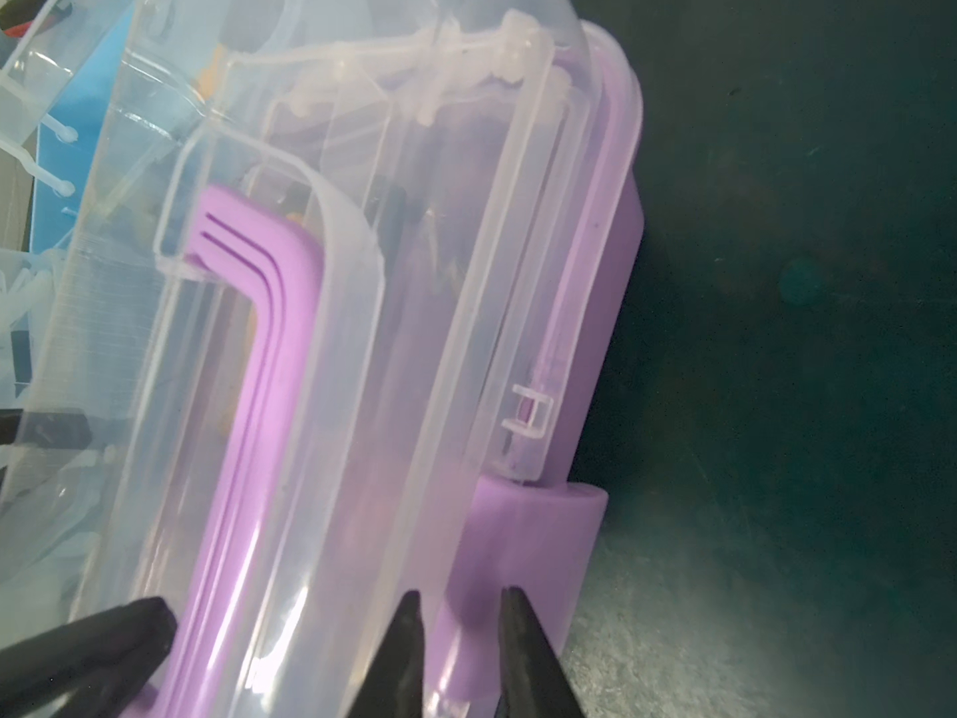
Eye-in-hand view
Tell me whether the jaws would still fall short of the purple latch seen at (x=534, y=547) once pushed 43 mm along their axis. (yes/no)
no
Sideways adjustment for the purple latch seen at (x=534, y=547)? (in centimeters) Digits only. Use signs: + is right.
2.2
